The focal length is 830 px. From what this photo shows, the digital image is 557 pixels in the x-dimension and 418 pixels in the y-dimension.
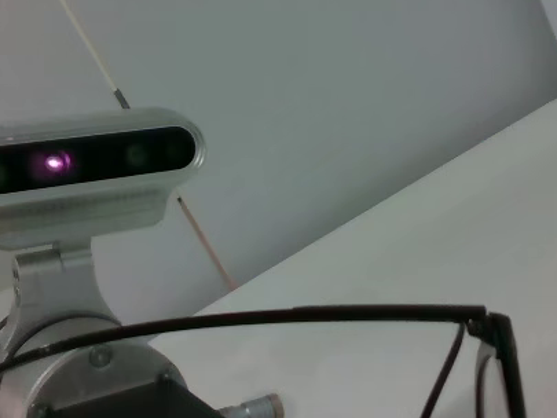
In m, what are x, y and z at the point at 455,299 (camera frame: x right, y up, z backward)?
(0.124, -0.063, -0.590)

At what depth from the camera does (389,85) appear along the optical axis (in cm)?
73.5

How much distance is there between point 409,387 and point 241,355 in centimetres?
16.7

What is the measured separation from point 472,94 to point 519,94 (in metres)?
0.05

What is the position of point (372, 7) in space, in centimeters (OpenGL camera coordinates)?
(8.0, 17.3, -70.8)

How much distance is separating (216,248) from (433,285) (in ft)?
0.67

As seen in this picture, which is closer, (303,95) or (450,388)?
(450,388)

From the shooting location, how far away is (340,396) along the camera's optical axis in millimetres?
550

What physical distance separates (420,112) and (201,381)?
1.011 feet

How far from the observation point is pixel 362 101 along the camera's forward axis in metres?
0.73

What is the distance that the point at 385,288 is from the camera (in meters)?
0.64

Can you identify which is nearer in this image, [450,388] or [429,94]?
[450,388]

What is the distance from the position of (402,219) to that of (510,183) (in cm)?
9.7

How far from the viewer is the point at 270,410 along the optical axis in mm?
558

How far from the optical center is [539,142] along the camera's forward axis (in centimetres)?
74.4

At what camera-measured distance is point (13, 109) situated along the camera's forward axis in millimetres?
643

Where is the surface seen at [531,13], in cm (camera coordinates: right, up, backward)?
(23.1, 17.9, -75.8)

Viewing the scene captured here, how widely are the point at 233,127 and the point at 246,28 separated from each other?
8.3cm

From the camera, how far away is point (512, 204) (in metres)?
0.67

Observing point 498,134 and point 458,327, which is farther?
point 498,134

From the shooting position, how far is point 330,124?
72.7cm
